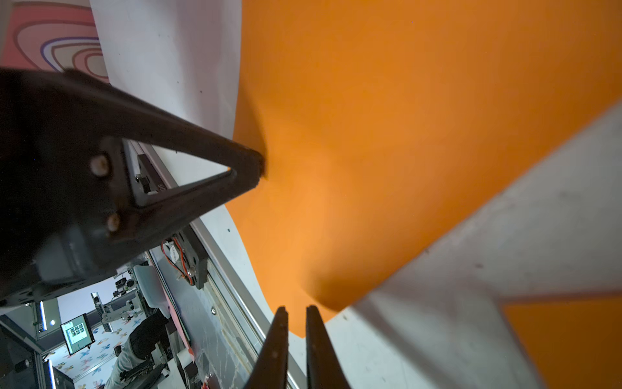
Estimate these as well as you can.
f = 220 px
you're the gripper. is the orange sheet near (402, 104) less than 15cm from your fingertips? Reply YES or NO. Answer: YES
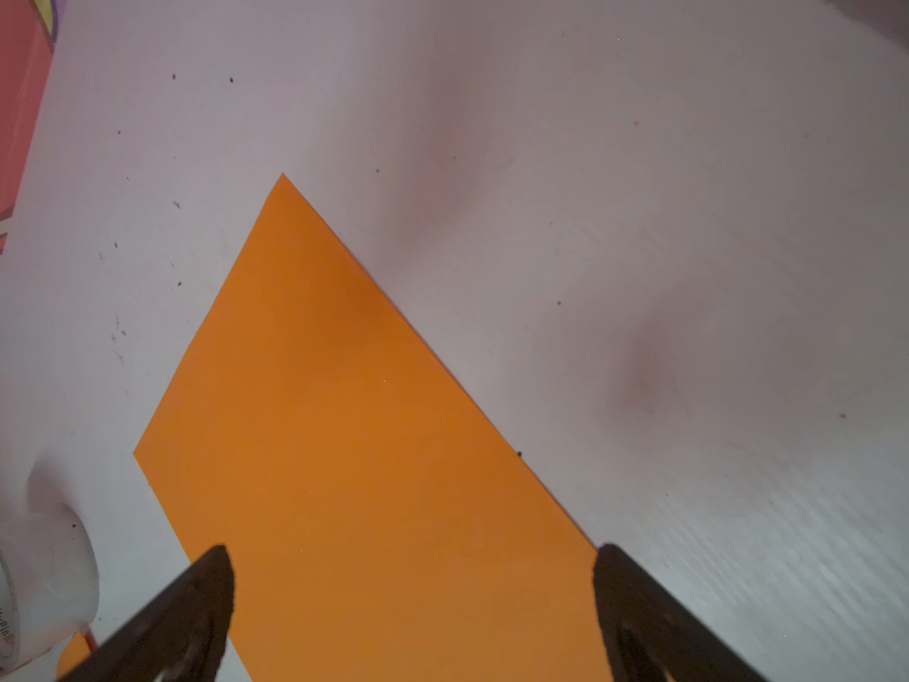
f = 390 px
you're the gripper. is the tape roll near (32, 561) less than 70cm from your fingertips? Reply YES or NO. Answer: YES
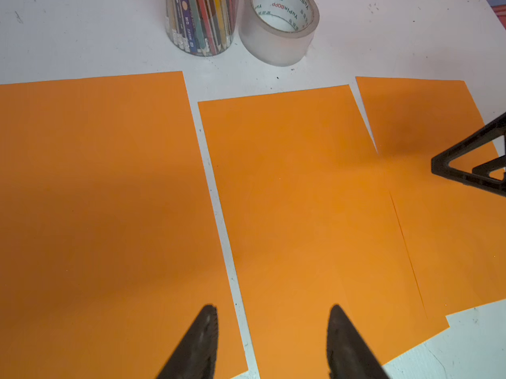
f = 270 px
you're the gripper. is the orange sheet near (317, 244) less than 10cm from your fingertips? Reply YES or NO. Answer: NO
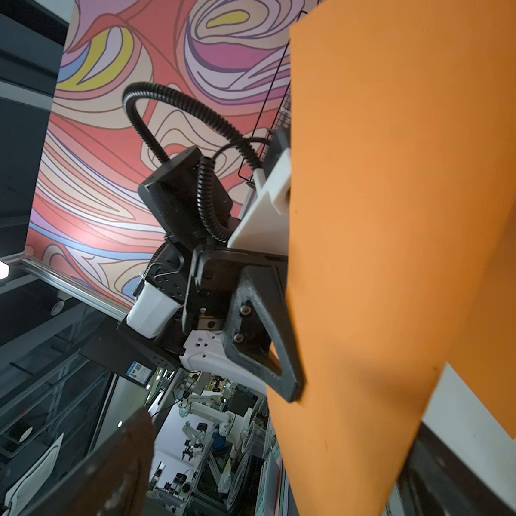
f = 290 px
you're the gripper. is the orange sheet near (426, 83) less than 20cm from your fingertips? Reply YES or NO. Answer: YES
